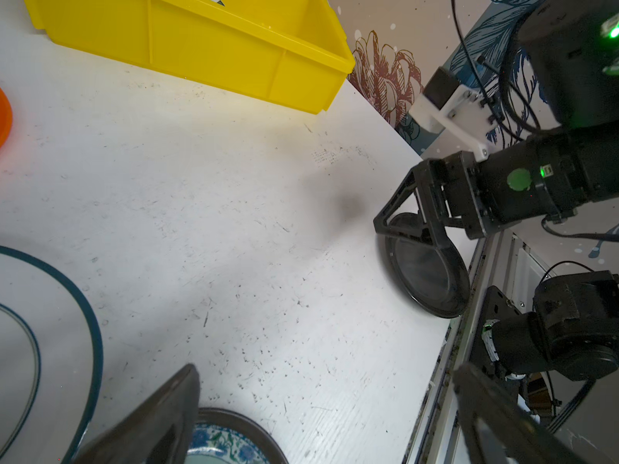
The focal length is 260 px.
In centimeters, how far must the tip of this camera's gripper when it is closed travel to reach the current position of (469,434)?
5.0

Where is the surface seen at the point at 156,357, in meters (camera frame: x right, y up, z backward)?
(-0.112, -0.087, -0.202)

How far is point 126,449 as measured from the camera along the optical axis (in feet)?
0.21

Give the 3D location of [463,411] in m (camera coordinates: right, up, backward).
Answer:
(0.053, -0.058, -0.088)

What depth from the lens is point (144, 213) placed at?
0.817ft

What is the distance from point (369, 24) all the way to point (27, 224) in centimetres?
63.0

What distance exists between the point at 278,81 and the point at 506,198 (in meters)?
0.32

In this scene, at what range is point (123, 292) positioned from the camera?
0.700ft

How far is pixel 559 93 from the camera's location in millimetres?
136

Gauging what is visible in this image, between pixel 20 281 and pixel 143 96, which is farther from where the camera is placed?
pixel 143 96

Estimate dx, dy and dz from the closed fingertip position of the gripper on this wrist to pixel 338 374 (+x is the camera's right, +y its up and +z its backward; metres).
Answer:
(0.022, -0.078, -0.154)

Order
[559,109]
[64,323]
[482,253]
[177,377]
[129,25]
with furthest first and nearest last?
[482,253] > [129,25] > [64,323] > [559,109] > [177,377]

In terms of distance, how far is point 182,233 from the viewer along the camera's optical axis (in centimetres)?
25.5

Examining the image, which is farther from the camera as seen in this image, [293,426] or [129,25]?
[129,25]

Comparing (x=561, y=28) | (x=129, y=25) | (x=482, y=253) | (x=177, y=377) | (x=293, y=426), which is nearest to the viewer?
(x=177, y=377)

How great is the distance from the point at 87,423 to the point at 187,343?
0.215 feet

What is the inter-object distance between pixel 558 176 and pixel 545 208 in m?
0.02

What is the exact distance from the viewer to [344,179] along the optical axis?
0.40 meters

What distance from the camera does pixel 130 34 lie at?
0.30 meters

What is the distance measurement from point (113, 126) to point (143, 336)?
0.20 metres

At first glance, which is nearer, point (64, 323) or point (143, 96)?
point (64, 323)

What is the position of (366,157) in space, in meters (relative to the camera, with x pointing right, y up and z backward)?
(0.100, 0.122, -0.449)

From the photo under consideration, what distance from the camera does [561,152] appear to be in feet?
0.54

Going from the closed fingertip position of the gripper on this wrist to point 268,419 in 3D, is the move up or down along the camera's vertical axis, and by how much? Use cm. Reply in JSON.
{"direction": "down", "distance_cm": 9.0}

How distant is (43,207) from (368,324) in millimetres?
307

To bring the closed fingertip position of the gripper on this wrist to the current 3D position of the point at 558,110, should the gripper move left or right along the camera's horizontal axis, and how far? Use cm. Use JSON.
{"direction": "right", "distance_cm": 14.1}

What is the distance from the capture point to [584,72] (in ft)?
0.40
